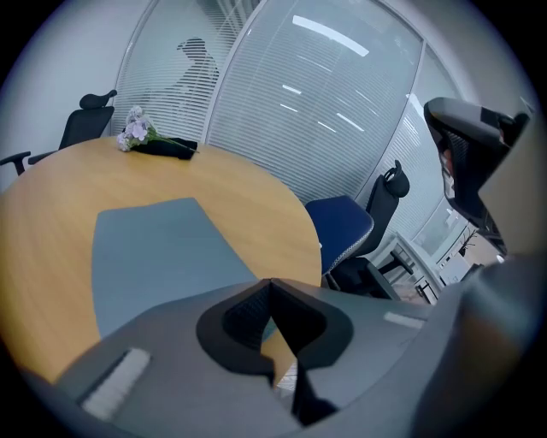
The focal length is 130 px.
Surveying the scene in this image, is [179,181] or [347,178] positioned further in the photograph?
[347,178]

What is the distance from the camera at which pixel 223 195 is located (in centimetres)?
28.4

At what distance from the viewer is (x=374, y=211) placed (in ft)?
1.97

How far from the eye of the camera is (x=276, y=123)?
25.38 inches

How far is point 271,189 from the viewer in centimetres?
43.3

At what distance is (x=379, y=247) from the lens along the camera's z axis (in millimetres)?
1047

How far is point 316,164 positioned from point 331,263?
0.59 metres

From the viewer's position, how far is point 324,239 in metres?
0.56

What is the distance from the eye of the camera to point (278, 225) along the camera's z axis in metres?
0.27

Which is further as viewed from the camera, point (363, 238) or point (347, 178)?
point (347, 178)

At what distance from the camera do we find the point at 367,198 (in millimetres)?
822

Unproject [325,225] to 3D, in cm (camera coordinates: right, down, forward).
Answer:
(27.1, 4.5, 59.9)

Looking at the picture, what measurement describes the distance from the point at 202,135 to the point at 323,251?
3.032 feet

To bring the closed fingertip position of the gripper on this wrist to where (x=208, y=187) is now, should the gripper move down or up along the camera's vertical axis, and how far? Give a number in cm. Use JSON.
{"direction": "up", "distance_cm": 12.1}

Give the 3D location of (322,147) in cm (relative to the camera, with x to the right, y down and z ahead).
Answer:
(32.1, -41.9, 69.8)

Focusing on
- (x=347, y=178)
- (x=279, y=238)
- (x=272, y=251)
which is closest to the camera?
(x=272, y=251)

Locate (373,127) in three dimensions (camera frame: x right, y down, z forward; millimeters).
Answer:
(658, -569, 589)

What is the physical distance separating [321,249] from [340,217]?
6.89 inches

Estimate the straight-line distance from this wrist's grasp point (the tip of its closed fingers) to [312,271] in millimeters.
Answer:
113

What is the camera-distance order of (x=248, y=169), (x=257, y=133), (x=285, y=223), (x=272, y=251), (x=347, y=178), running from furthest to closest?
(x=347, y=178)
(x=257, y=133)
(x=248, y=169)
(x=285, y=223)
(x=272, y=251)

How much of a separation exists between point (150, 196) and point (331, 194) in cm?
93.0

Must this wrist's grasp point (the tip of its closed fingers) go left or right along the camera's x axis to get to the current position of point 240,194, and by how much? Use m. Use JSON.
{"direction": "left", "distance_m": 0.082}

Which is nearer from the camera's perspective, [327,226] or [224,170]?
[224,170]

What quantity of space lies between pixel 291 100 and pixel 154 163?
733 mm

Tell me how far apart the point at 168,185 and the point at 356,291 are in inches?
36.67

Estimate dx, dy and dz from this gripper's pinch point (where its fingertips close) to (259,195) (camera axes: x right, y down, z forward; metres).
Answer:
(-0.038, -0.112, 0.247)

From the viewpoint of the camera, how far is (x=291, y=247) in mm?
228
